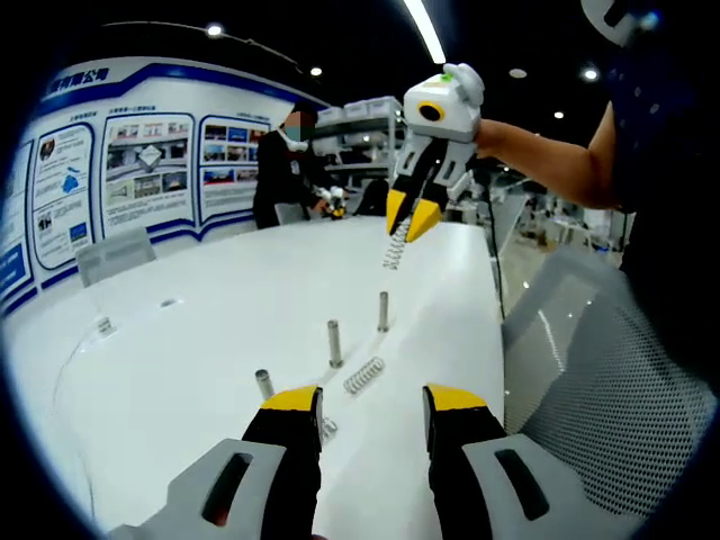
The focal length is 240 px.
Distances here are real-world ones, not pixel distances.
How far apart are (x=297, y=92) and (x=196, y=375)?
3570mm

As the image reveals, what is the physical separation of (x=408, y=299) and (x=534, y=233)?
554.7 cm

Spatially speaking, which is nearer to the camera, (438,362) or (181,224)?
(438,362)

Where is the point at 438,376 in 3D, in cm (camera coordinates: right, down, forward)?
(8.1, 11.3, 24.6)

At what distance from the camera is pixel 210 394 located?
19.6 centimetres

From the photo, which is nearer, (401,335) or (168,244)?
(401,335)

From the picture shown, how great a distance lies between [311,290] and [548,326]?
418mm

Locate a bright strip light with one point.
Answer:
(424,28)

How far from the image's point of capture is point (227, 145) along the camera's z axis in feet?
6.236

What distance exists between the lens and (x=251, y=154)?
2.220 m

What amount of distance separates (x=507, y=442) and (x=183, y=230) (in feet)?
8.135

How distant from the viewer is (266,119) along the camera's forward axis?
221.9cm

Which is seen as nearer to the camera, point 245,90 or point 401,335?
point 401,335

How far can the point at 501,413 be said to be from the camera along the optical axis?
0.603 ft

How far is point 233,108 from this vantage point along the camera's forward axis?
1.774m

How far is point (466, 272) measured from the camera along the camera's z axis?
583mm

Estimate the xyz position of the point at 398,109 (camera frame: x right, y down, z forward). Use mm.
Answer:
(349, -1842, 2156)

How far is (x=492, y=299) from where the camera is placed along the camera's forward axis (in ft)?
1.420
